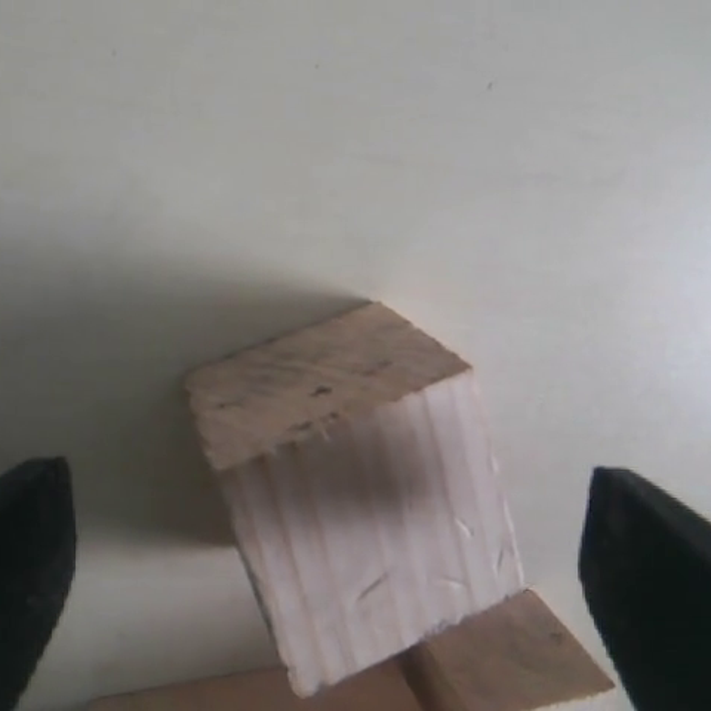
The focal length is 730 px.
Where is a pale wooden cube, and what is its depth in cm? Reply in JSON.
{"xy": [344, 433], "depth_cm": 12.6}
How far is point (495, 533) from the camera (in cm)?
14.0
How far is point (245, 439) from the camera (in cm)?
12.9
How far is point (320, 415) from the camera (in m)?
0.129
